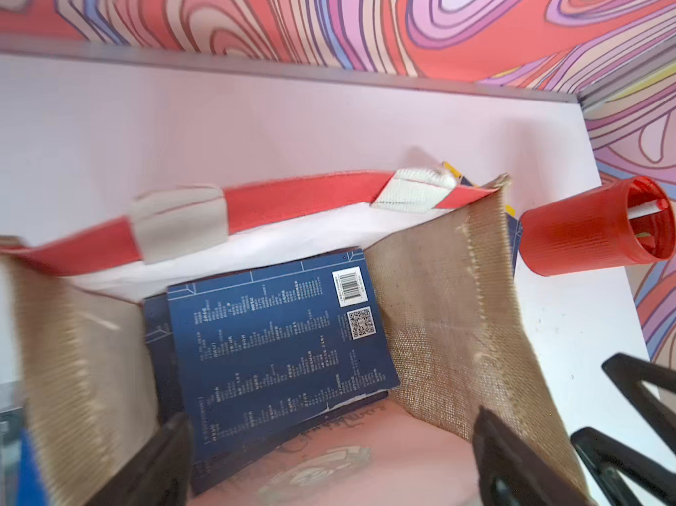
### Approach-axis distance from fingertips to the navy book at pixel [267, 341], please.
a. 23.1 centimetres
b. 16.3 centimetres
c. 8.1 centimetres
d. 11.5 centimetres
b. 16.3 centimetres

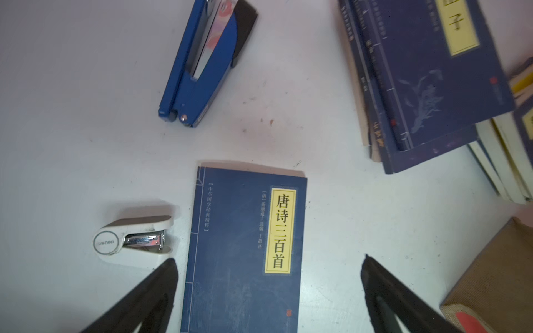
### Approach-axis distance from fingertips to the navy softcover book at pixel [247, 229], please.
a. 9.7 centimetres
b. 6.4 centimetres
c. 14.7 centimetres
a. 9.7 centimetres

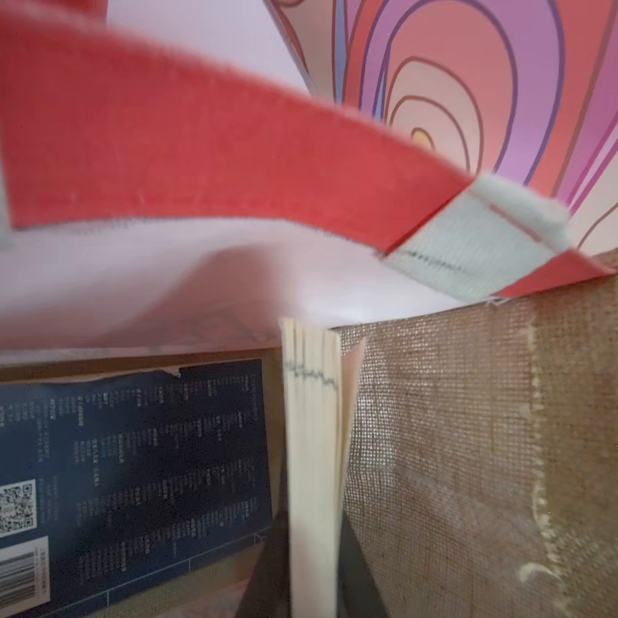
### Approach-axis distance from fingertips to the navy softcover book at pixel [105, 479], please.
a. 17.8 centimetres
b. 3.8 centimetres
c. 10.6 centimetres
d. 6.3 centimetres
c. 10.6 centimetres

